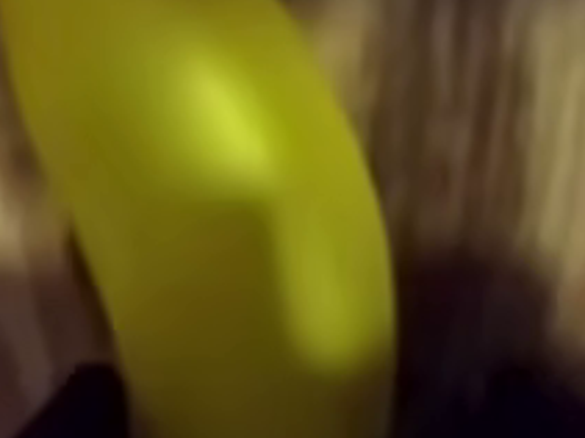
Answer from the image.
The estimated distance from the surface at (248, 428) to the surface at (159, 26) is 5 cm.
The distance from the camera to the surface at (475, 195) comes out to 15 cm.
In this image, the depth of the surface at (159, 26) is roughly 11 cm.
The range from the camera to the surface at (248, 428) is 12 cm.
The camera is separated from the surface at (533, 51) by 14 cm.
The depth of the surface at (578, 70) is 14 cm.
The distance of the surface at (578, 70) from the surface at (475, 195) is about 2 cm.
